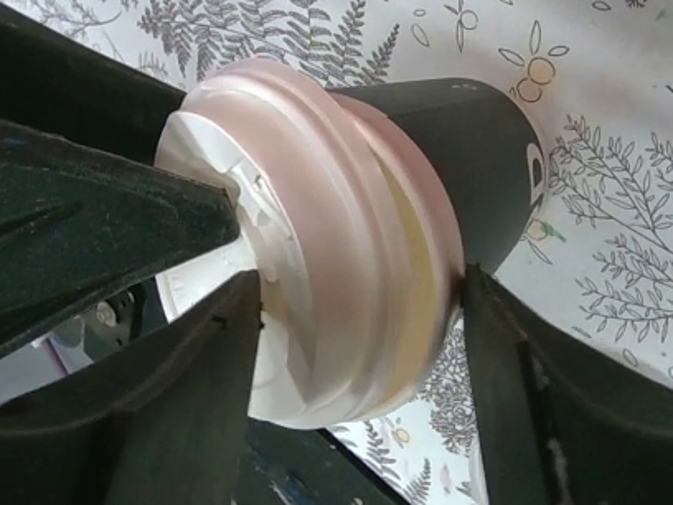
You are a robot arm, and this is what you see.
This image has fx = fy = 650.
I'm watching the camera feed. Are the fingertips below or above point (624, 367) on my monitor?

above

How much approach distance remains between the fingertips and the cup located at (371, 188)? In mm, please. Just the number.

6

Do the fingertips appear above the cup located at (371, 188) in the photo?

no

